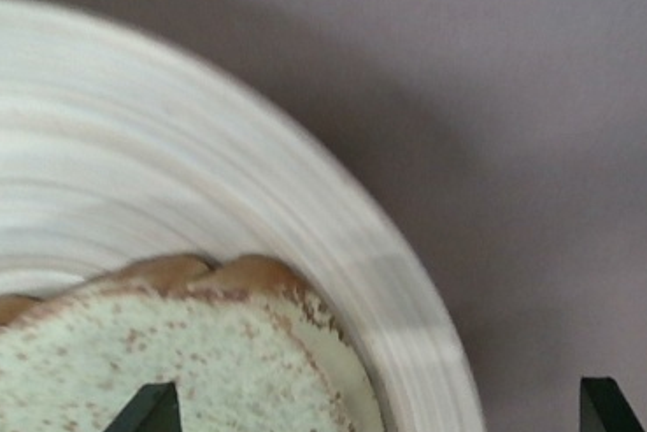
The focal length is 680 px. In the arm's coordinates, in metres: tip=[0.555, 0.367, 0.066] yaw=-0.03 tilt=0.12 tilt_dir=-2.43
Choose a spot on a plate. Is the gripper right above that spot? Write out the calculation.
Plate: pixel (48, 146)
Going straight down, the gripper lands at: (395, 332)
Error right in the image ≈ -0.105 m
Error up in the image ≈ 0.052 m
Image right, in the arm's axes = (cos(yaw), sin(yaw)) = (cos(-0.03), sin(-0.03)) = (1.000, -0.030)
Image up, in the arm's axes = (-sin(yaw), cos(yaw)) = (0.030, 1.000)
Move = error right × image right + error up × image up = -0.105 × (1.000, -0.030) + 0.052 × (0.030, 1.000) = (-0.103, 0.055) m
Target = tip + move = (0.555, 0.367) + (-0.103, 0.055) = (0.452, 0.422) m
Length of the move = √((-0.103)² + 0.055²) = 0.117 m
Lined up (within 0.02 m)? 0.117 ≥ 0.02, so no
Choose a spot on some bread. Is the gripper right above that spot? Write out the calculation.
Bread: pixel (18, 378)
Going straight down, the gripper lands at: (395, 332)
Error right in the image ≈ -0.118 m
Error up in the image ≈ -0.020 m
Image right, in the arm's axes = (cos(yaw), sin(yaw)) = (cos(-0.03), sin(-0.03)) = (1.000, -0.030)
Image up, in the arm's axes = (-sin(yaw), cos(yaw)) = (0.030, 1.000)
Move = error right × image right + error up × image up = -0.118 × (1.000, -0.030) + (-0.020) × (0.030, 1.000) = (-0.119, -0.016) m
Target = tip + move = (0.555, 0.367) + (-0.119, -0.016) = (0.436, 0.351) m
Length of the move = √((-0.119)² + (-0.016)²) = 0.120 m
Lined up (within 0.02 m)? 0.120 ≥ 0.02, so no
